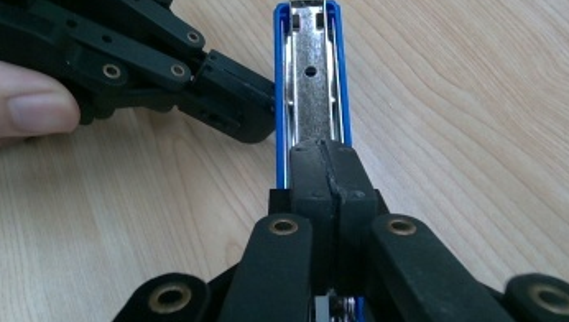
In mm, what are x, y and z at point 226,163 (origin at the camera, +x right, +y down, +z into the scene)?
(-26, 1, 164)

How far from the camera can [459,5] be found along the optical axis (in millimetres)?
194

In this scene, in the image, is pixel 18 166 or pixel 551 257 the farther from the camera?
pixel 18 166

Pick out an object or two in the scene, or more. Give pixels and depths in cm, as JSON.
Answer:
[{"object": "open blue stapler", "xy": [311, 79], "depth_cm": 10.9}]

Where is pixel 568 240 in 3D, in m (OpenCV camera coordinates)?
(0.110, 0.031, 0.136)

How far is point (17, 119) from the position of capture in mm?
103

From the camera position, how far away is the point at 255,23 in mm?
200

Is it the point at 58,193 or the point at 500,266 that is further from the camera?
the point at 58,193

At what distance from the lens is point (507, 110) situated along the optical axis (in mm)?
163

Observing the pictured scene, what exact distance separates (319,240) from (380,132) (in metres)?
0.10

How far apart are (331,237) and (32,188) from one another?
15.5 cm

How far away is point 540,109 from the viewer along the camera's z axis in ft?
0.53

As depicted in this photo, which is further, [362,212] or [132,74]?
[132,74]

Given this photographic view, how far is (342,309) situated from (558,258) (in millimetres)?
102

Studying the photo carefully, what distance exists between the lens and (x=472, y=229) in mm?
142

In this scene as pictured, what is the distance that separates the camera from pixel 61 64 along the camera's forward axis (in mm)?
102

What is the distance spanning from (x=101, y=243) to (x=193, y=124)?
0.07m

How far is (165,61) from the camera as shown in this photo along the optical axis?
0.12 meters
